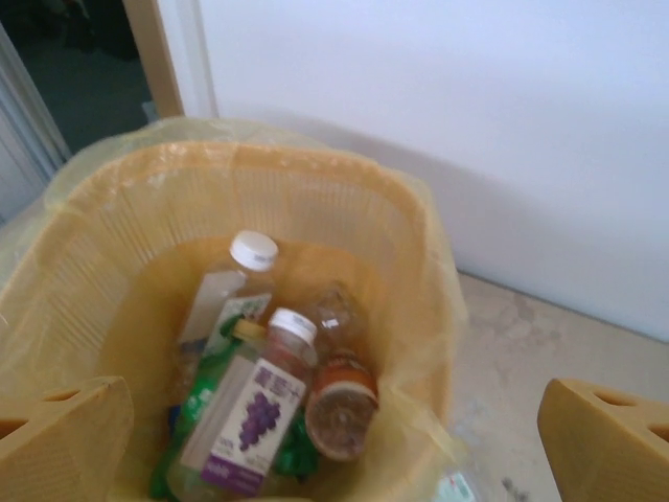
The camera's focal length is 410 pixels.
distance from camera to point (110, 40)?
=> Approx. 84.4 in.
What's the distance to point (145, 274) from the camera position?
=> Approx. 13.7 in.
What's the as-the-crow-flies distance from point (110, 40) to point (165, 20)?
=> Approx. 80.1 in.
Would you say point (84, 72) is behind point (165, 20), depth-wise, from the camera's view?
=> Yep.
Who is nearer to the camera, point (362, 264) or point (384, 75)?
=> Point (362, 264).
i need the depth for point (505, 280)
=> Approx. 24.6 in.
